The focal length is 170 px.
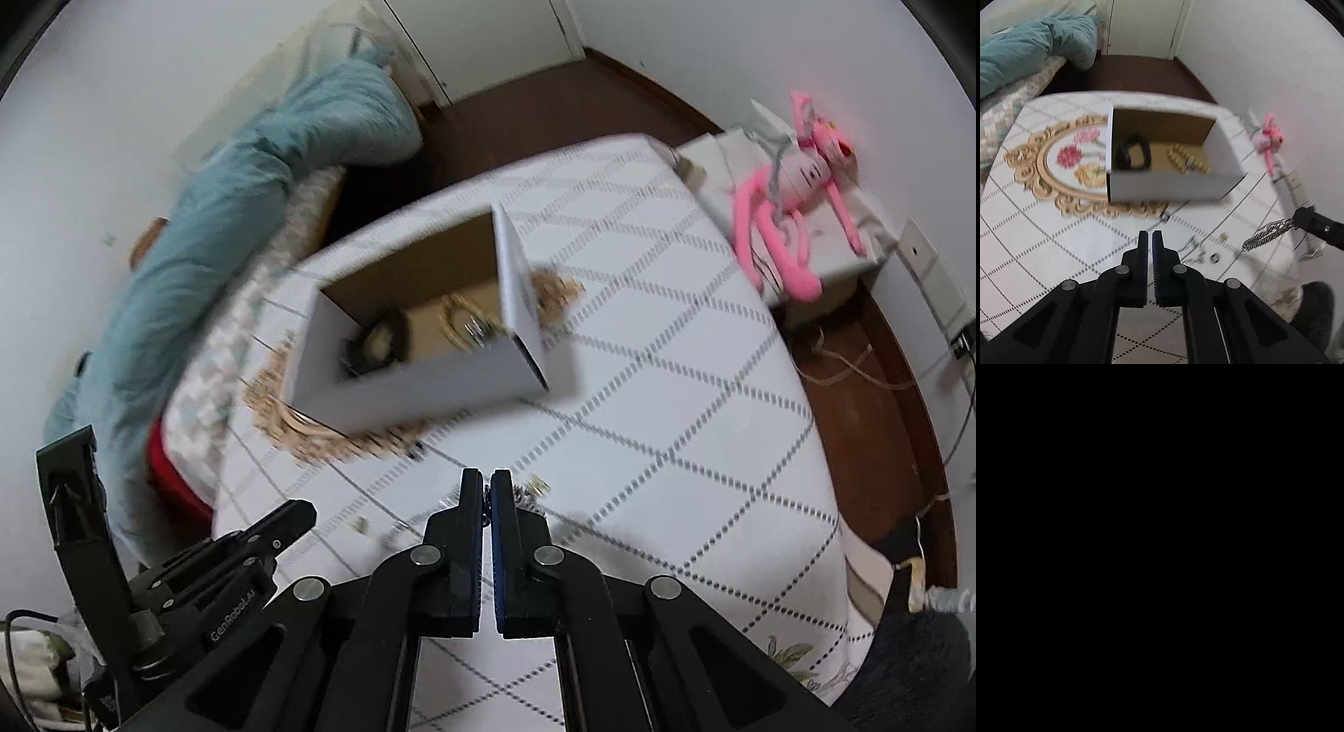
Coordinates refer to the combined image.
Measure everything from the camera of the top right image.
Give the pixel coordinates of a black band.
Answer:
(1133, 152)

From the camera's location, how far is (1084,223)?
197 millimetres

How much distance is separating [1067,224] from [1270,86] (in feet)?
3.555

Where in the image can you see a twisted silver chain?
(1267, 234)

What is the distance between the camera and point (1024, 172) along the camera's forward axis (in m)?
0.206

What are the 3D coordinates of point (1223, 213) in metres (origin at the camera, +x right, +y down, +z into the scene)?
(0.098, 0.048, 0.257)

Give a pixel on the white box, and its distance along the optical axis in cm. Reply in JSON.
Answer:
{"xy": [1169, 185], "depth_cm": 20.4}

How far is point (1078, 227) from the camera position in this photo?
191mm

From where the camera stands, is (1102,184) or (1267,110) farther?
(1267,110)

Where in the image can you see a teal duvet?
(993, 73)

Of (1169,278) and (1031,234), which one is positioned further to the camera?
(1031,234)

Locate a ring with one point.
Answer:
(1215, 258)

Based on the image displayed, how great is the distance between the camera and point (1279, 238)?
0.259 m

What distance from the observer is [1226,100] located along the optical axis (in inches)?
44.46

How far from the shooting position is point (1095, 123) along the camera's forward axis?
29.3 cm

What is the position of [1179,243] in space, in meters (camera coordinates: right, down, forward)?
(0.023, 0.080, 0.214)

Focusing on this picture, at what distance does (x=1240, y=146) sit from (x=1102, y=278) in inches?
15.34

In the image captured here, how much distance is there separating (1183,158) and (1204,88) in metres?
1.419

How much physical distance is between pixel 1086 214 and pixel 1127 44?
2226 millimetres

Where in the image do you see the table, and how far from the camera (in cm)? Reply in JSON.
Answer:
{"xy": [1040, 252], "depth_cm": 15.9}

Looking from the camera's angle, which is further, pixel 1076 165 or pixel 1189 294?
pixel 1076 165

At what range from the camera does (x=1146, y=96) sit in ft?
1.254

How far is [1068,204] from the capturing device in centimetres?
20.3
